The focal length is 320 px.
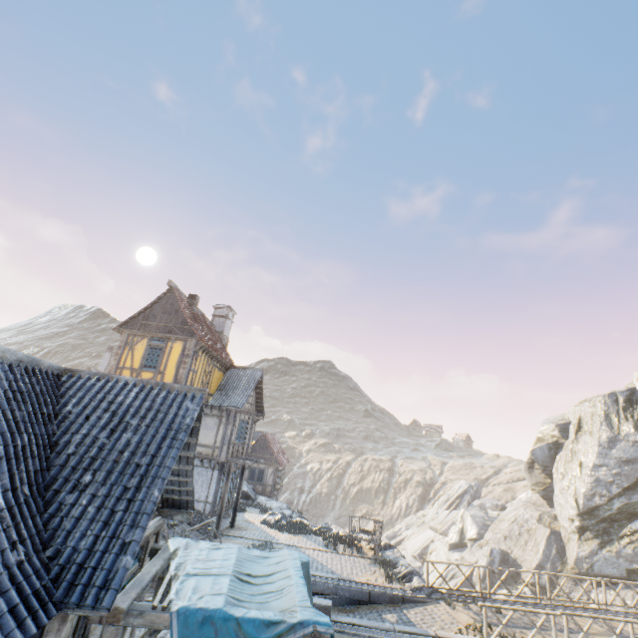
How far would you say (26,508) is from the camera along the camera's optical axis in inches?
172

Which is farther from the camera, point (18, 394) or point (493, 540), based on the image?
point (493, 540)

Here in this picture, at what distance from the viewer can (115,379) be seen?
704 cm

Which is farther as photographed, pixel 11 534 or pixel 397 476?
pixel 397 476

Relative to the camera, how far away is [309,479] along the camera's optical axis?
6225cm

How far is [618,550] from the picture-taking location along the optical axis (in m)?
23.2

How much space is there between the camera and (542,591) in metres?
26.6

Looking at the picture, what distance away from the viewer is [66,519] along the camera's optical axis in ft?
15.3

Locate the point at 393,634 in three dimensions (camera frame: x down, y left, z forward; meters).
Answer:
(10.59, -2.49, 10.70)

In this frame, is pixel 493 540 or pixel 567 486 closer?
pixel 567 486

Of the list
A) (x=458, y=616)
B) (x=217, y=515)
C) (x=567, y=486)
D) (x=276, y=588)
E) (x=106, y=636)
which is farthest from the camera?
(x=567, y=486)

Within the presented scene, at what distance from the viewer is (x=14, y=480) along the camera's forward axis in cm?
443

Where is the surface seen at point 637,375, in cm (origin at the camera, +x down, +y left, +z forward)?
(500, -2828, 2833)

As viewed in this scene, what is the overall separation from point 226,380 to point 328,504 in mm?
44823

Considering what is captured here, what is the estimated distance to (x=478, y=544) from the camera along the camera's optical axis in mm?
34562

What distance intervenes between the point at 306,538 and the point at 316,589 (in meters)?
6.52

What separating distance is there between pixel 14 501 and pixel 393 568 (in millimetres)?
18368

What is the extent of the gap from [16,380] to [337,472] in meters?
68.5

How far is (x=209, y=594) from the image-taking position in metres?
5.22

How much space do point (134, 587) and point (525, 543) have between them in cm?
3883

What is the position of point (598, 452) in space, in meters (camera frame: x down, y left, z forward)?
(10.78, -22.65, 25.84)

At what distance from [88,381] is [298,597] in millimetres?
5954

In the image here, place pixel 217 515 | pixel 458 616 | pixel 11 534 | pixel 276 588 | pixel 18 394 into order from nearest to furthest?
1. pixel 11 534
2. pixel 18 394
3. pixel 276 588
4. pixel 458 616
5. pixel 217 515
